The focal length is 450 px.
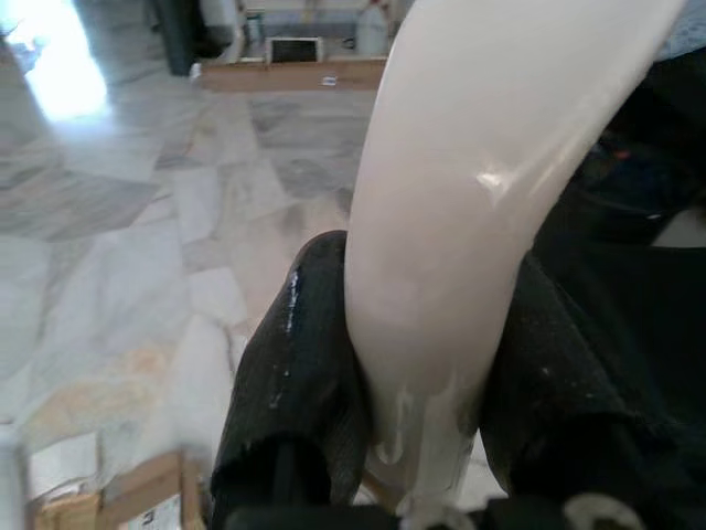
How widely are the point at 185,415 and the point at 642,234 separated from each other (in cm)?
93.2

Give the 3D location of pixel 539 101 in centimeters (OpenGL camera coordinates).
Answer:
(3.4, 2.9, -8.2)

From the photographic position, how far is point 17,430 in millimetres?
785

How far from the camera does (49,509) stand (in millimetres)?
679

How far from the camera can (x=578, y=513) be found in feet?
0.283

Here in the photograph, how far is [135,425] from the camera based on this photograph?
2.601ft

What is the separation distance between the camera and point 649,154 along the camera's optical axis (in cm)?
95.1

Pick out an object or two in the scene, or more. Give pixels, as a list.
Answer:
- cream dustpan handle (475, 221)

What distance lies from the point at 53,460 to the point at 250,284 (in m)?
0.478

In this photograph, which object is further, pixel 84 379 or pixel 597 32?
pixel 84 379

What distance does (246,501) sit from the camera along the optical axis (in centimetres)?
8.6

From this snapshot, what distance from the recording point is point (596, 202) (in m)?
0.878

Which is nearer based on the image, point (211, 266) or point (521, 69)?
point (521, 69)

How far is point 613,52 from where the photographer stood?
78 millimetres

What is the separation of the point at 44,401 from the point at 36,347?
13.5 centimetres

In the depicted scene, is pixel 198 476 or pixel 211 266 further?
pixel 211 266

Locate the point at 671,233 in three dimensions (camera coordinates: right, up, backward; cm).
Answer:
(62.5, 4.8, -88.4)
